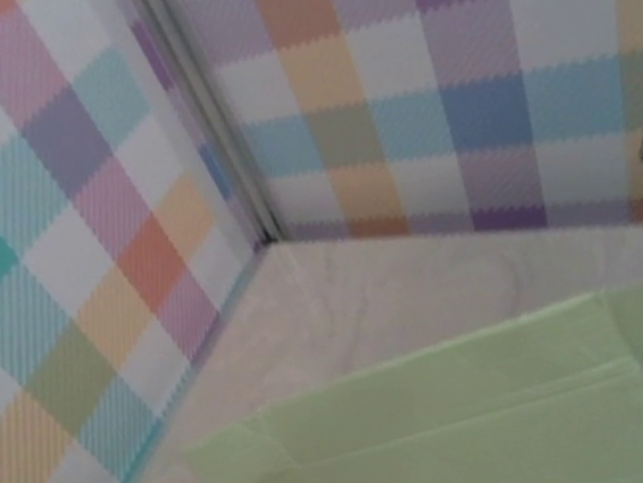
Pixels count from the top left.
- How far is it from pixel (173, 250) over to pixel (208, 61)? [centimeters]
= 24.6
- Quick one: depth of pixel (173, 250)? [centimeters]
= 77.2
- How far away from the viewer does pixel (288, 302) sit? [centimeters]
= 79.1
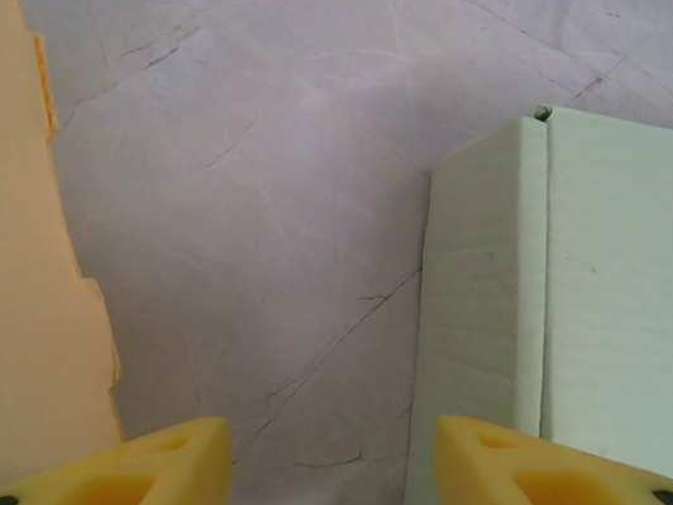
- How far is it from pixel (69, 64) over to pixel (520, 166)? [centimeters]
= 10.1
- Quick one: depth of pixel (307, 380)? [centimeters]
= 12.1
- How far away from the viewer does pixel (520, 166) sit? [centimeters]
= 9.5
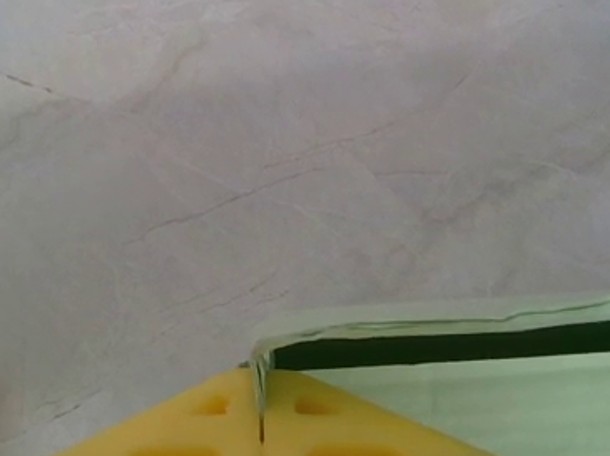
- How far is it from pixel (480, 169) over to pixel (386, 64)? [centimeters]
= 5.4
- Quick one: depth of pixel (470, 209)? [centimeters]
= 24.2
- How far away from the viewer does pixel (86, 393) sit? [centimeters]
= 20.0
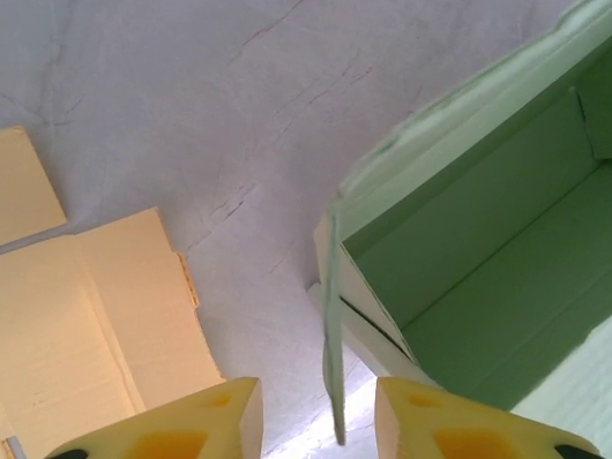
- How far is it from pixel (114, 273) over to pixel (408, 217)? [centimeters]
= 11.3
- Quick one: depth of pixel (408, 217)? [centimeters]
= 18.6
- How far away from the viewer does pixel (112, 450) sit? [centimeters]
= 6.4
